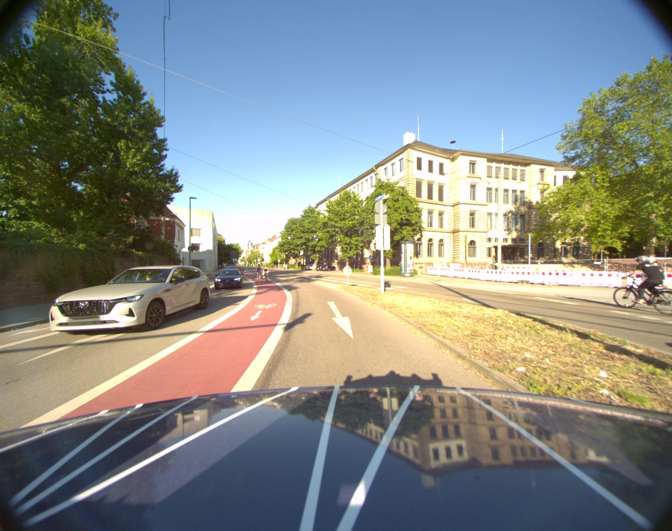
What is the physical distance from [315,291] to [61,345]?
10369 mm

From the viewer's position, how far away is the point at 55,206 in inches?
698

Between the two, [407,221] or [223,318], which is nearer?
[223,318]

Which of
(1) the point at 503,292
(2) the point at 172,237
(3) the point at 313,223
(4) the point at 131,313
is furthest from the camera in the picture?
(3) the point at 313,223

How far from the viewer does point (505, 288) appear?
16761 millimetres

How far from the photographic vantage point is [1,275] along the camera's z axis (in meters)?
8.59

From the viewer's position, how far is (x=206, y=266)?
5290 cm

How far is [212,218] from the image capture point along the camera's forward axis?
53311 mm

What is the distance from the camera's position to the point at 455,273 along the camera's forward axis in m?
26.9

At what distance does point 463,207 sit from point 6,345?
44308mm

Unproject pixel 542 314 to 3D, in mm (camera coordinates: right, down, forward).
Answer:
(6735, 1511, 7744)

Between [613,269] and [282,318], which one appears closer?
[282,318]

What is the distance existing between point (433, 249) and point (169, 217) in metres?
38.8

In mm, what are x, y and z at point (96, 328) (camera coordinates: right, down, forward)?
(-5275, 1318, 5157)

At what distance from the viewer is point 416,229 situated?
3090cm

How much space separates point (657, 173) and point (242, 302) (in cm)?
3406

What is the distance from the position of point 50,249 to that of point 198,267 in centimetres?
4617

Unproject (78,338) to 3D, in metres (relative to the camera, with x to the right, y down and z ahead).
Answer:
(-6.32, 1.71, 5.77)

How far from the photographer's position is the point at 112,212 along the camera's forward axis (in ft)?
56.9

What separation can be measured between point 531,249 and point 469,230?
13.7 meters

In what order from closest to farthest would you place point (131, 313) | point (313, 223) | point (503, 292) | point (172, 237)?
1. point (131, 313)
2. point (503, 292)
3. point (172, 237)
4. point (313, 223)

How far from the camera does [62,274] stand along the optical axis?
10617 mm

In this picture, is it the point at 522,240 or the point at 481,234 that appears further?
the point at 522,240
